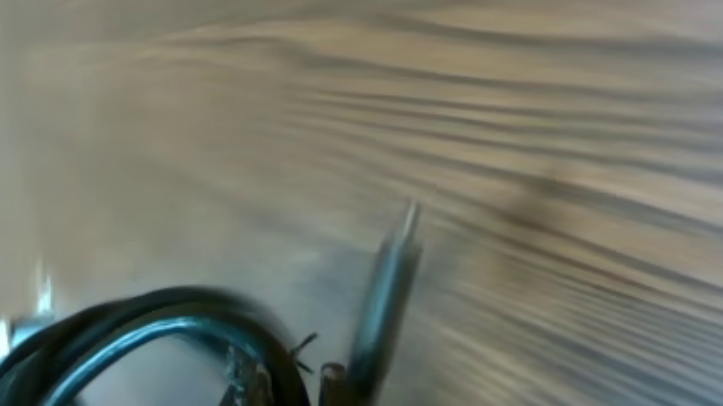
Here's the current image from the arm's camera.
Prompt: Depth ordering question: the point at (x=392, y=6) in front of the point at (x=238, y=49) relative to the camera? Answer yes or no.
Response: Yes

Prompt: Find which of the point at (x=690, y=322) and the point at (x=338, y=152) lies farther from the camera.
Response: Looks like the point at (x=338, y=152).

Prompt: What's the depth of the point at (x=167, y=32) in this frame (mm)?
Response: That's 273 millimetres.

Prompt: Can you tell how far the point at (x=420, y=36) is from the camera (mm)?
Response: The camera is 150 millimetres from the point at (x=420, y=36).

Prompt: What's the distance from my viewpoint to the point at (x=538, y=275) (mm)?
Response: I'd estimate 137 millimetres.

